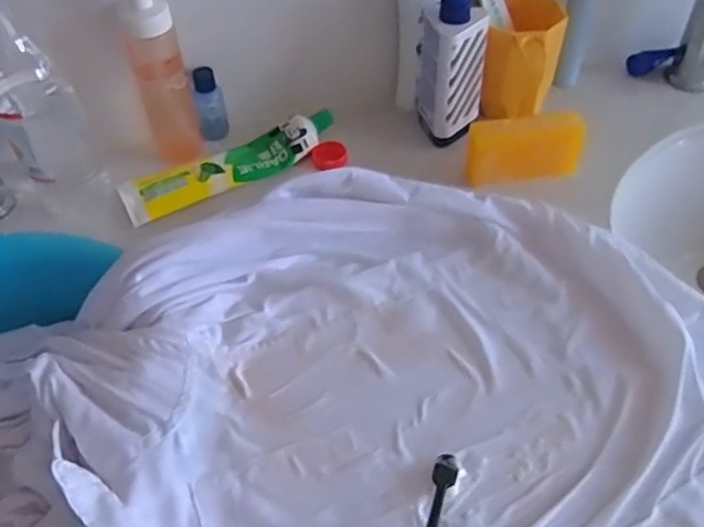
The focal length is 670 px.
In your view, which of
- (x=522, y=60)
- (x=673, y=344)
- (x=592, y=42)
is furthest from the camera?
(x=592, y=42)

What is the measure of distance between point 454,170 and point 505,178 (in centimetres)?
6.0

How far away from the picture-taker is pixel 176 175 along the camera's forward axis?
627mm

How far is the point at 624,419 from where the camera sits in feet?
1.49

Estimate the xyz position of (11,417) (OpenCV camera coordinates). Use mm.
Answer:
(-261, 118, 519)

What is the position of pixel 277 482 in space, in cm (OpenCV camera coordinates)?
(-4.8, 14.2, 43.7)

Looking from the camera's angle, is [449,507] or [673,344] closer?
[449,507]

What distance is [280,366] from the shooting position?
498 millimetres

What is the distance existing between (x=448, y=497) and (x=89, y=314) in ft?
1.01

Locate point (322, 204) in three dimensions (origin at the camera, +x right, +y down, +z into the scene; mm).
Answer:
(-25, -50, 567)

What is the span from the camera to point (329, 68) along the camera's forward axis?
69.0 centimetres

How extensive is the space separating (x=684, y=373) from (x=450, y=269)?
0.614ft

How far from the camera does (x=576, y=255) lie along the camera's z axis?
535 mm

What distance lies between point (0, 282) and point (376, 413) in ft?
1.17

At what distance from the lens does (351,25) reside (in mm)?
668

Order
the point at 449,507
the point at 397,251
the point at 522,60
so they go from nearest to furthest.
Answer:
the point at 449,507
the point at 397,251
the point at 522,60

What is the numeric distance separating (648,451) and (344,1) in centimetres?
48.0

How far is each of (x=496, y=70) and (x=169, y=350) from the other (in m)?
0.39

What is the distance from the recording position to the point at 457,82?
2.005ft

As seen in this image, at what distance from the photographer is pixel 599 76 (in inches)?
29.05

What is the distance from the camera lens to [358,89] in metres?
0.70

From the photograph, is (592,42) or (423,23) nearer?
(423,23)

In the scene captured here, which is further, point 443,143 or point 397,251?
point 443,143
